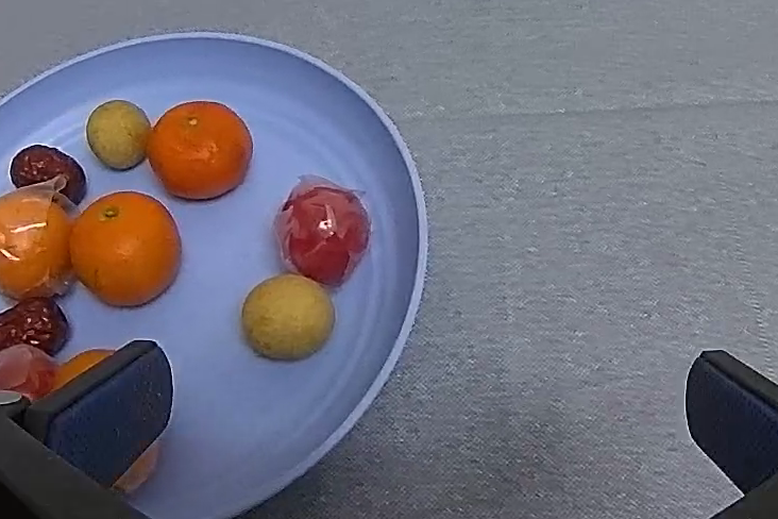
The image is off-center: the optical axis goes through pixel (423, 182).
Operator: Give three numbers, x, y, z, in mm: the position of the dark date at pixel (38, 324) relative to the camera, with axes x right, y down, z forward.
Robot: [-128, 53, 238]
